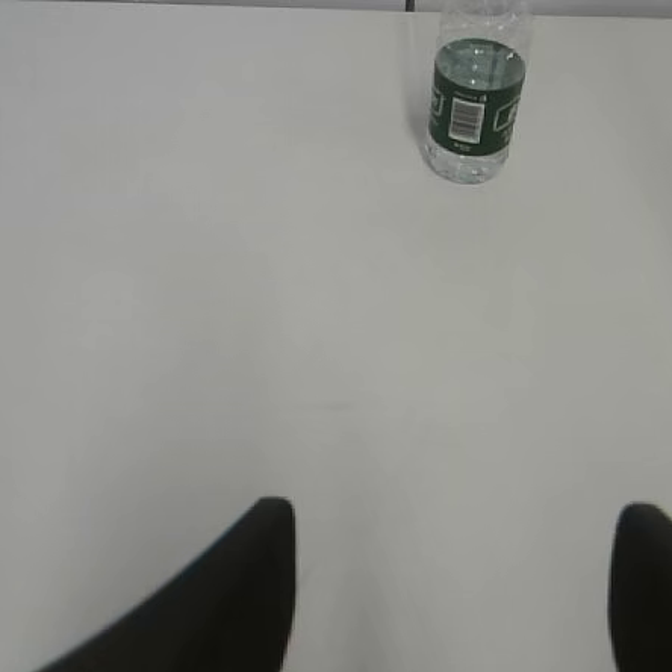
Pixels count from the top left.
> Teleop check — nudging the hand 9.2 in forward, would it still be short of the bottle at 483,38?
yes
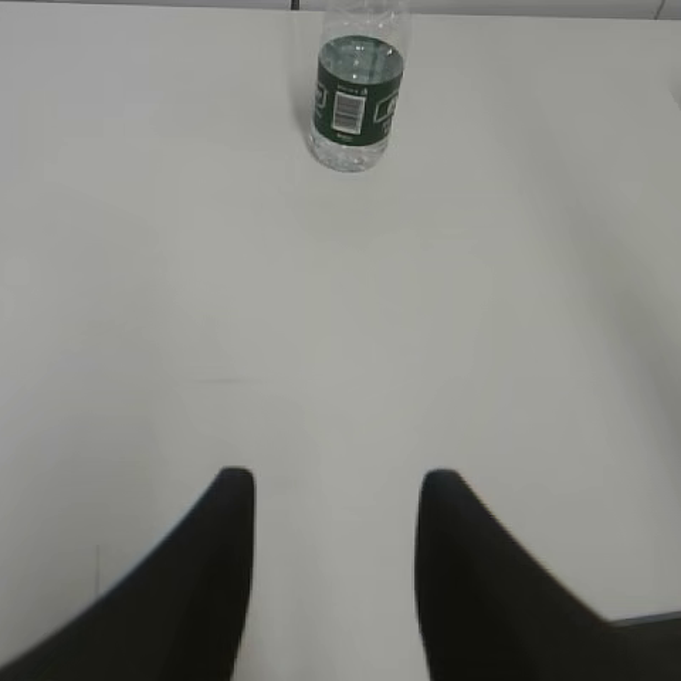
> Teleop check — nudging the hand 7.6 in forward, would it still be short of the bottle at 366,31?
yes
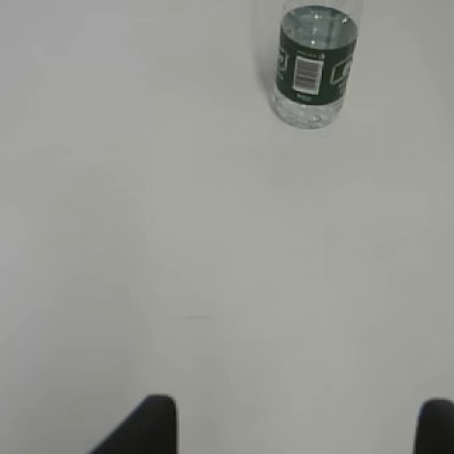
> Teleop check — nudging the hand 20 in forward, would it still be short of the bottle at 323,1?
no
